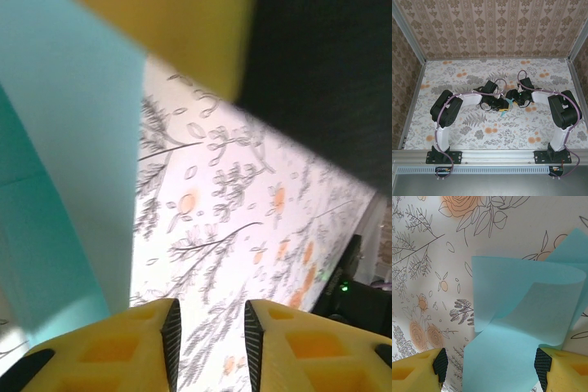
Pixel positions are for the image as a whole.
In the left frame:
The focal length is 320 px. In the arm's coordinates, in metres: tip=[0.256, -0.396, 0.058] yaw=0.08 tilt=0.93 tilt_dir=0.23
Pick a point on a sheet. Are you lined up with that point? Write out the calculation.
Sheet: pixel (59, 163)
Where the gripper would land, going straight down: (125, 269)
Offset right in the image ~ -0.019 m
Offset up in the image ~ 0.044 m
Image right, in the arm's axes = (cos(yaw), sin(yaw)) = (cos(0.08), sin(0.08)) = (0.997, 0.080)
Image up, in the arm's axes = (-sin(yaw), cos(yaw)) = (-0.080, 0.997)
Move = offset right * image right + offset up * image up = -0.019 * (0.997, 0.080) + 0.044 * (-0.080, 0.997) = (-0.022, 0.042) m
New position = tip + move = (0.256, -0.396) + (-0.022, 0.042) = (0.234, -0.354) m
Distance to move = sqrt((-0.022)**2 + 0.042**2) = 0.047 m
Lined up (within 0.02 m)? 0.047 >= 0.02, so no
